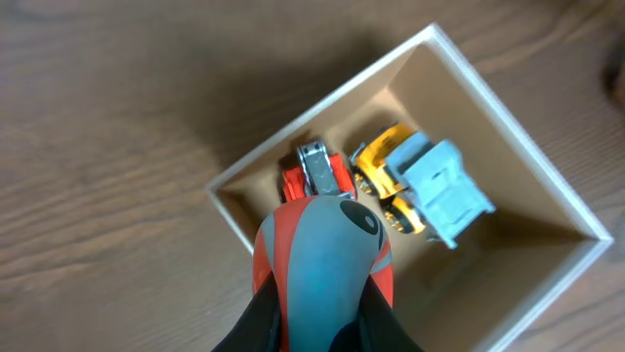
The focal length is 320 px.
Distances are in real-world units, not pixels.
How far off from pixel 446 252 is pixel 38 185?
1.222ft

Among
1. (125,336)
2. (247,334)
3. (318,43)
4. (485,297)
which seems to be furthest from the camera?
(318,43)

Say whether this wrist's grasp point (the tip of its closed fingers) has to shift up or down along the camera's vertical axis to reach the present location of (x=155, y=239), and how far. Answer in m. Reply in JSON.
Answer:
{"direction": "down", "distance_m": 0.021}

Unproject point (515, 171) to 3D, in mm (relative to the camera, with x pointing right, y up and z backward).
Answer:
(150, 4, -236)

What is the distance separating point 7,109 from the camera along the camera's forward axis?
280 mm

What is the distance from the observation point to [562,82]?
0.335 m

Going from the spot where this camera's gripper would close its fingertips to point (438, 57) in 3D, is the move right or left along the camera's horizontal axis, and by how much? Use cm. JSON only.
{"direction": "right", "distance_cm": 8.8}

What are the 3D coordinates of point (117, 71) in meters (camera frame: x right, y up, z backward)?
(-0.184, 0.097, -0.294)

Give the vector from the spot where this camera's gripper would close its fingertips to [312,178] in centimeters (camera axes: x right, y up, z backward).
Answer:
(-0.1, 3.2, -13.4)

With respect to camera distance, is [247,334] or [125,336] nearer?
[247,334]

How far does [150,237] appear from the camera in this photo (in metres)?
0.278

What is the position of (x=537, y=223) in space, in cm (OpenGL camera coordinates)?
(18.1, -3.8, -25.6)

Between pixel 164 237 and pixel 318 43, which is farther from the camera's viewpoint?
pixel 318 43

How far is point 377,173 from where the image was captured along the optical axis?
0.250 m

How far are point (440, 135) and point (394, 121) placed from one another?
0.047 metres

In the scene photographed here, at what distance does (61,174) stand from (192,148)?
116 millimetres

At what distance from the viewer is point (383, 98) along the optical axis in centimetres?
31.1

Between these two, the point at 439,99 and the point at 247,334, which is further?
the point at 439,99

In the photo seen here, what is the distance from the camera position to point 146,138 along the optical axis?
288mm

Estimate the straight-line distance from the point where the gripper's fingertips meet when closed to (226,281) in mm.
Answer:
208

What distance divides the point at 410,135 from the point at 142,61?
25.5 cm

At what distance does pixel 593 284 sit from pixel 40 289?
50.8 cm

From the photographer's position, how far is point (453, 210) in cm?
23.3

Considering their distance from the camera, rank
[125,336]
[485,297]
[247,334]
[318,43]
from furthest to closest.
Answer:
[318,43]
[125,336]
[485,297]
[247,334]

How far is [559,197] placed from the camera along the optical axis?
0.220 m

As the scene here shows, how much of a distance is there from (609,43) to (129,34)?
0.504 m

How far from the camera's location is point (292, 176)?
26.2cm
